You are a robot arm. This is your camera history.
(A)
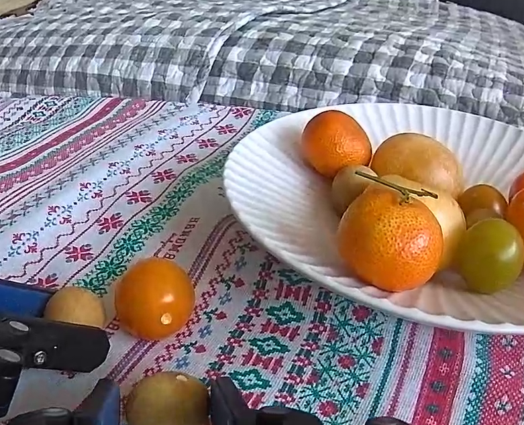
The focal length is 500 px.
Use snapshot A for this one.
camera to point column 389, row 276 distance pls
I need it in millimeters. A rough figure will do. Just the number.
165
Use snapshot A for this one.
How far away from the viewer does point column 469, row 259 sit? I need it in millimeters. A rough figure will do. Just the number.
188
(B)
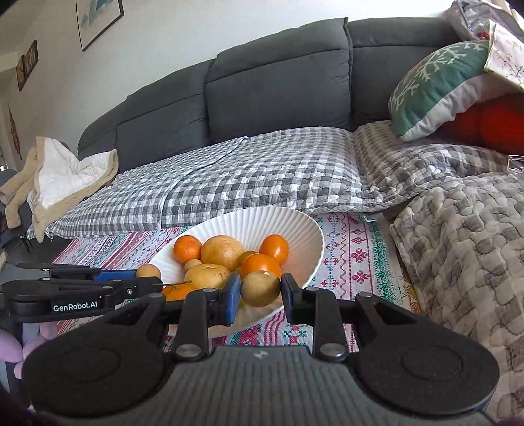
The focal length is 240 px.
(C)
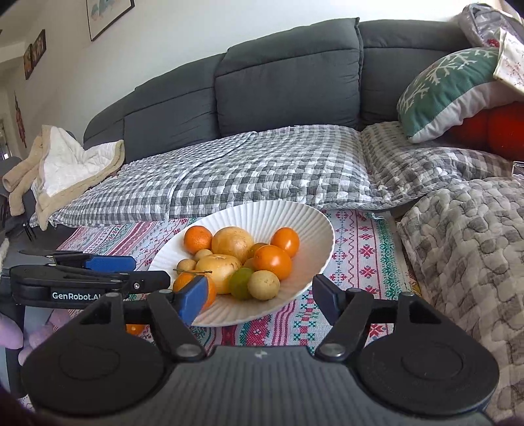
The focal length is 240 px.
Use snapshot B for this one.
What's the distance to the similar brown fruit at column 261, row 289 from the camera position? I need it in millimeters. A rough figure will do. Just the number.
133
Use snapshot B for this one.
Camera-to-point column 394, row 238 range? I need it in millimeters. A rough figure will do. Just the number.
233
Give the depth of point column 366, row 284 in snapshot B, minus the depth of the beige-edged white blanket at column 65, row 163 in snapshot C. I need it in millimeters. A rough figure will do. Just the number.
-878
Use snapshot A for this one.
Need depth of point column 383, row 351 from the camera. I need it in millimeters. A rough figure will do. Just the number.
186
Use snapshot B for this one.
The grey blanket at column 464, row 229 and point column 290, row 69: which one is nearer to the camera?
grey blanket at column 464, row 229
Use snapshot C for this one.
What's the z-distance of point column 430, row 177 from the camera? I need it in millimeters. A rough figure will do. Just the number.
252
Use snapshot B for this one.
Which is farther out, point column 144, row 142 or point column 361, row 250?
point column 144, row 142
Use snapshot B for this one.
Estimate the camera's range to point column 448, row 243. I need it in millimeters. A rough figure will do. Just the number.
167
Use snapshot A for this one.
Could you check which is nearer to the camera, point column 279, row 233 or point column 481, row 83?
point column 279, row 233
